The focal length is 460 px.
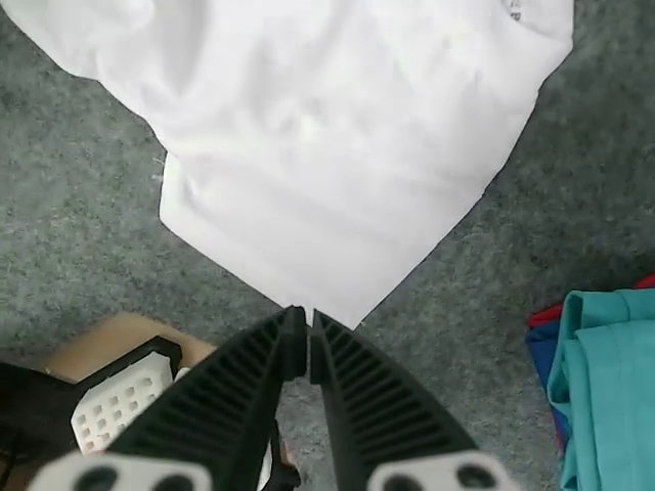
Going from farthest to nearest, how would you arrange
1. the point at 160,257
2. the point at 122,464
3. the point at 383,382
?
the point at 160,257, the point at 383,382, the point at 122,464

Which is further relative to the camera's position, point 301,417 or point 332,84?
point 301,417

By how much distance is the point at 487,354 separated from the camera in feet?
0.80

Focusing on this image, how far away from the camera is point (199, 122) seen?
7.82 inches

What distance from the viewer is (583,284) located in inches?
9.09

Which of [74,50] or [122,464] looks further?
[74,50]

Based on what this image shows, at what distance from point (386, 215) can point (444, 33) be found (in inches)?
3.13

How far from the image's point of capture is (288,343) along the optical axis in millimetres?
118

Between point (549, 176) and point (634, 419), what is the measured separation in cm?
11.0

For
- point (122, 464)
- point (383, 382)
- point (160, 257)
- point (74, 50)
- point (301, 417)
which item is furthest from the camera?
point (301, 417)

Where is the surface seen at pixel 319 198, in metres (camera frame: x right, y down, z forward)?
(-0.008, -0.022, 0.212)

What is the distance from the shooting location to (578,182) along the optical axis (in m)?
0.21

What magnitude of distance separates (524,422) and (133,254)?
0.755ft

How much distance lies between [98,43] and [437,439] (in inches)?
7.56

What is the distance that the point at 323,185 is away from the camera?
0.21 metres

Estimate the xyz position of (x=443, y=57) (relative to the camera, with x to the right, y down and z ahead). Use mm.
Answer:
(43, -77, 189)

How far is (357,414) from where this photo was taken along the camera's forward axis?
9.2 centimetres

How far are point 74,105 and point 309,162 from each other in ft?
0.33

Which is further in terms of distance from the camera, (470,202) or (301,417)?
(301,417)

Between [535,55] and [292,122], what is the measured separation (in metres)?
0.10

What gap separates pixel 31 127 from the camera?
19.8 cm

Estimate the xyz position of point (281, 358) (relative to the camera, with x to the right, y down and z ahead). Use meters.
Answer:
(-0.014, 0.028, 0.116)

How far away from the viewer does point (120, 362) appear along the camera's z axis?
0.24m
